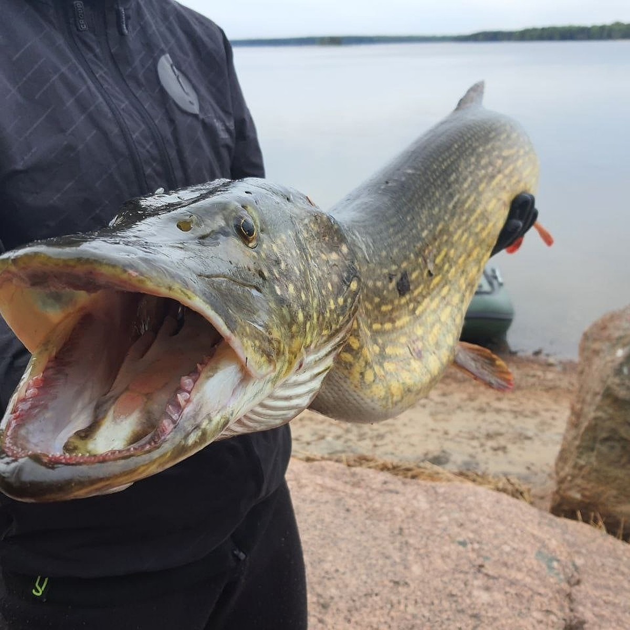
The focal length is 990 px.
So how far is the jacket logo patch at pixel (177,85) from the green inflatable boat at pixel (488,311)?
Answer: Approx. 3.6 m
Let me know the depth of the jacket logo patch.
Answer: Approx. 1.3 m
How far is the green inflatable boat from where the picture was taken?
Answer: Approx. 4.8 m
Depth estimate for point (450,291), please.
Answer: Approx. 1.7 m
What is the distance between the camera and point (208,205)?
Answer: Approx. 1.1 m
